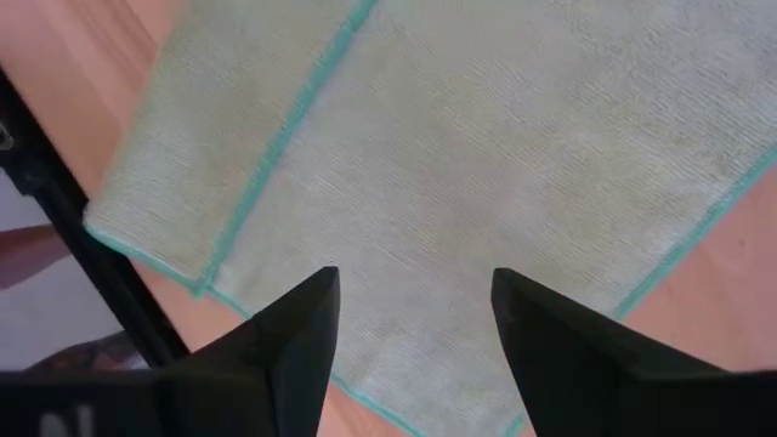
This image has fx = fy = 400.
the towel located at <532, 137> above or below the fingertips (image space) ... Above.
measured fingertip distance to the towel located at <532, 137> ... 11.4 centimeters.
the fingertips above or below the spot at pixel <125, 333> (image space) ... Above.
